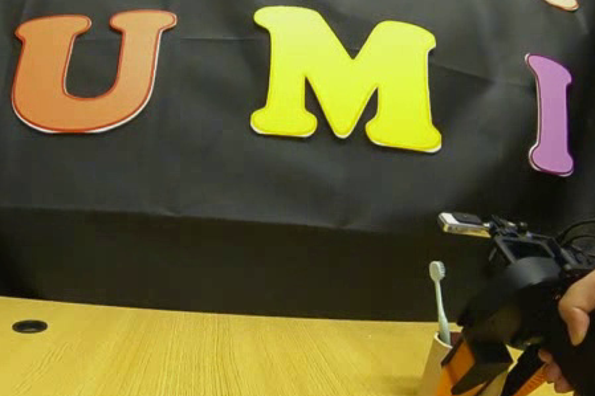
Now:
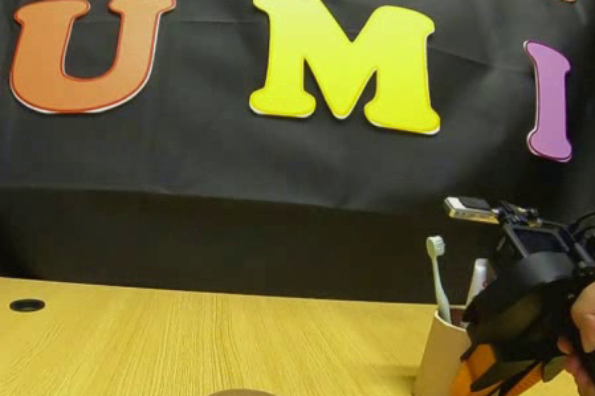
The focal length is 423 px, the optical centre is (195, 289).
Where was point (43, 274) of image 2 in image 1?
[45, 295]
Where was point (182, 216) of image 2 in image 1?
[183, 237]
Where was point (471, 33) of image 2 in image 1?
[471, 47]
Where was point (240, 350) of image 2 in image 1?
[241, 371]
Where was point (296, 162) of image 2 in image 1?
[297, 182]
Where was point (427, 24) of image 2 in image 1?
[428, 39]
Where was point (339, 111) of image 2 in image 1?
[341, 130]
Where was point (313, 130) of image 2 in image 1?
[314, 150]
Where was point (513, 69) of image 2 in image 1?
[514, 83]
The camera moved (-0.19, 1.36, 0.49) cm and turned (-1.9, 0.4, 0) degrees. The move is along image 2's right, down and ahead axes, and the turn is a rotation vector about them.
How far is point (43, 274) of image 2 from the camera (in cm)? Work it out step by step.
In image 1: (45, 295)
Lens distortion: too large to triangulate
Depth by eye ≈ 67.1 cm
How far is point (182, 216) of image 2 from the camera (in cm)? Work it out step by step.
In image 1: (183, 237)
Lens distortion: too large to triangulate
Depth by eye ≈ 64.5 cm
